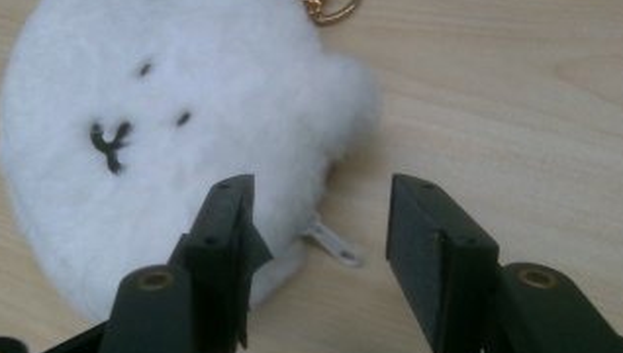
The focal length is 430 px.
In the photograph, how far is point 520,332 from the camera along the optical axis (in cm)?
6.2

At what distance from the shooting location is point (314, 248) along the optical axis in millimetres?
148

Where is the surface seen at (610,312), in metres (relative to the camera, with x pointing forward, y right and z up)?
(0.128, 0.086, -0.039)

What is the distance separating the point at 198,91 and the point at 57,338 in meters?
0.113

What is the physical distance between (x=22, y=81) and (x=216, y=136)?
0.083 metres

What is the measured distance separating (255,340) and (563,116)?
0.125 metres

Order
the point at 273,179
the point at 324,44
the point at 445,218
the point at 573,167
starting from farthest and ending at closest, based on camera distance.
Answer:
the point at 324,44 > the point at 573,167 > the point at 273,179 > the point at 445,218

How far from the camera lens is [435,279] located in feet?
0.255

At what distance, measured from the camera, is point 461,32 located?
0.152 m

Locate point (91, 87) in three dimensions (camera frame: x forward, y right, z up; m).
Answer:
(0.144, -0.077, 0.031)

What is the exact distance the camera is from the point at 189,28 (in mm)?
141

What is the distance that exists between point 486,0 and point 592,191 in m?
0.072

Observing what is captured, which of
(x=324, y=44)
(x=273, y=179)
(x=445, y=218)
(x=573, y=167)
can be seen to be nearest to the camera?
(x=445, y=218)

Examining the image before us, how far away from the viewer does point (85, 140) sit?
0.141 m

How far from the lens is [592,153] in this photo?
138 mm

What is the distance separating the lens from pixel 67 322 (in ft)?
0.526

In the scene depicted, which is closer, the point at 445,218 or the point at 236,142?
the point at 445,218

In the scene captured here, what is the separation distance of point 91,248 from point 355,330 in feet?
0.296

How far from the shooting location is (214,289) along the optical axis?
7.1cm

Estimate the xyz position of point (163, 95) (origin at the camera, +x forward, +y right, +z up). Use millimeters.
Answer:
(139, -49, 27)

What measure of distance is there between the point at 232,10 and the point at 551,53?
10.6 centimetres

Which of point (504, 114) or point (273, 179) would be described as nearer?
point (273, 179)

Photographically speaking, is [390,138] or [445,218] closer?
[445,218]
